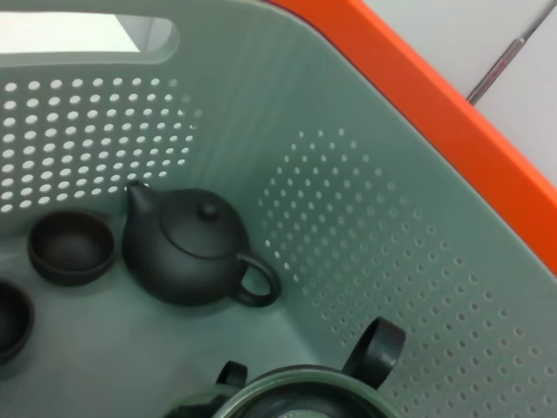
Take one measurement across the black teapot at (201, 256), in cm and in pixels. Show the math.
Real size ≈ 7.3 cm
Edge pixels: (198, 304), (207, 190)
Apparent size = √((207 − 198)² + (304 − 190)²) = 114 px
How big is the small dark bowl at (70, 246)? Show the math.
Real size ≈ 4.6 cm
Edge pixels: (71, 211), (71, 286)
Apparent size = 286 − 211 = 75 px
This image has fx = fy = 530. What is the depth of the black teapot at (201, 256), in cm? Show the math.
Distance = focal length × real size / apparent size = 530 × 7.3 / 114 = 33.9 cm
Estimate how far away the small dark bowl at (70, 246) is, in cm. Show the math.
Distance = focal length × real size / apparent size = 530 × 4.6 / 75 = 32.5 cm
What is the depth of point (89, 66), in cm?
25.9
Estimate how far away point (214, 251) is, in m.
0.318
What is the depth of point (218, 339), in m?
0.333
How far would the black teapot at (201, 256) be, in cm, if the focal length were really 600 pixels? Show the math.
Distance = focal length × real size / apparent size = 600 × 7.3 / 114 = 38.4 cm
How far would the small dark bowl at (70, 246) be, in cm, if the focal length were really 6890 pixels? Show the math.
Distance = focal length × real size / apparent size = 6890 × 4.6 / 75 = 422.6 cm
